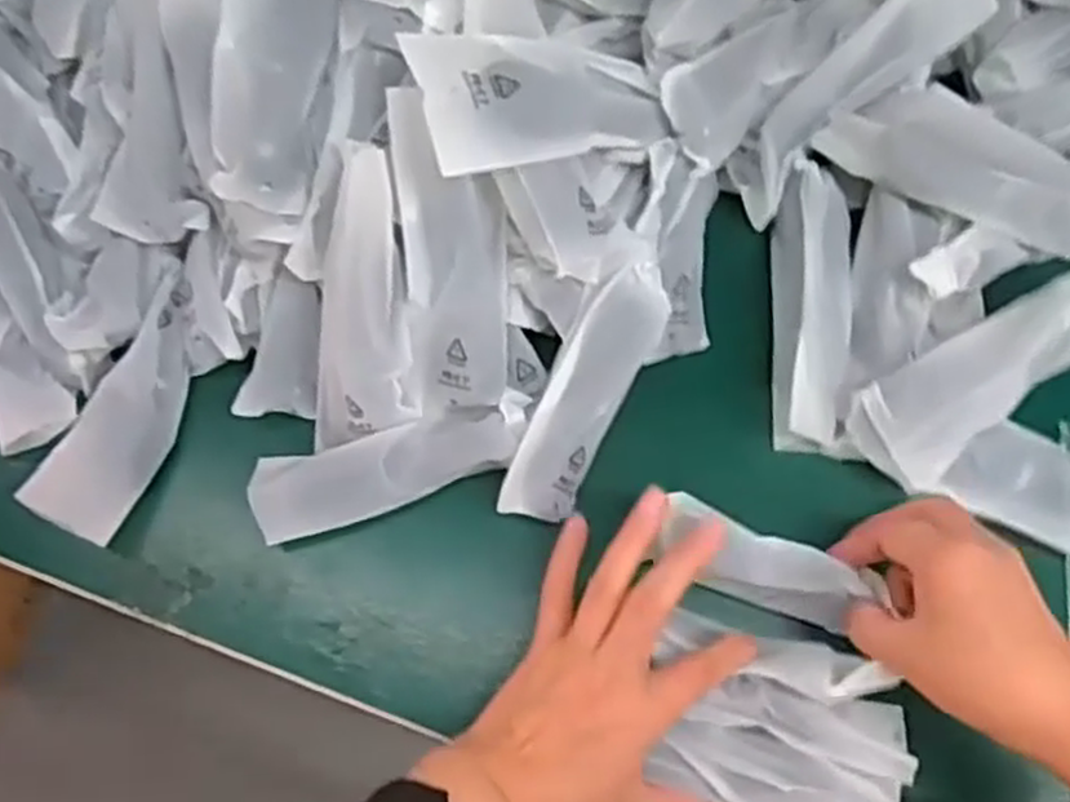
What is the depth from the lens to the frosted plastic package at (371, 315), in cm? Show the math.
Opposite edges: (361, 144), (361, 439)
Actual size across the view ≈ 14.5 cm
Size in pixels = 439 - 144 = 295 px
Focal length ≈ 970 px
Depth = focal length × actual size / size in pixels = 970 × 14.5 / 295 = 47.7 cm
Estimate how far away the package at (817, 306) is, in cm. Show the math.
Opposite edges: (811, 160), (811, 451)
Actual size across the view ≈ 15.2 cm
Size in pixels = 451 - 160 = 291 px
Depth = focal length × actual size / size in pixels = 970 × 15.2 / 291 = 50.7 cm
